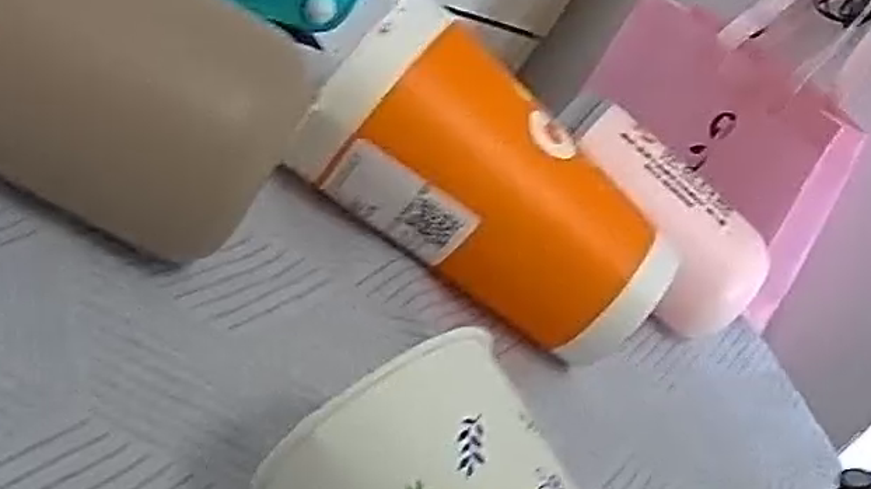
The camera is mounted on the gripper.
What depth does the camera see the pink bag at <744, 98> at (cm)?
96.4 cm

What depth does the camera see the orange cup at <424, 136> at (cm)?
33.5 cm

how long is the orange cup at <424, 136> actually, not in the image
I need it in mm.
135 mm

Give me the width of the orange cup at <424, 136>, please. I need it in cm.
6.6 cm

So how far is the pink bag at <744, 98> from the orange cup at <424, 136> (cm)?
73.4 cm

